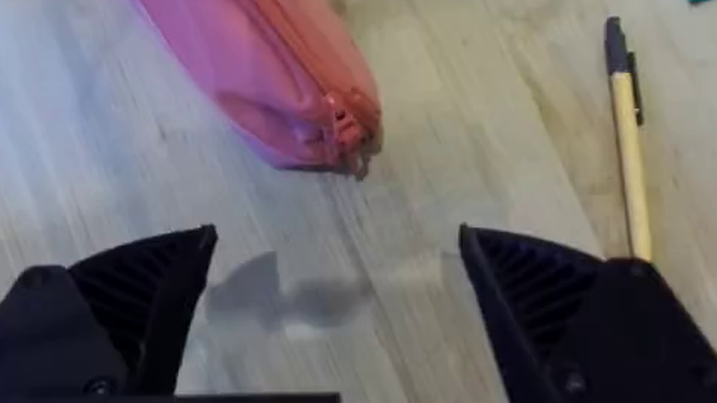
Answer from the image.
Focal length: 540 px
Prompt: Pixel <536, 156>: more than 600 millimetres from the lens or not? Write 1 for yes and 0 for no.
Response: 0

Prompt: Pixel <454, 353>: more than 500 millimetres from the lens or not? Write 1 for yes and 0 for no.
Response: 0

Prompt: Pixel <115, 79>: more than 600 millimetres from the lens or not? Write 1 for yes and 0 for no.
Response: 0

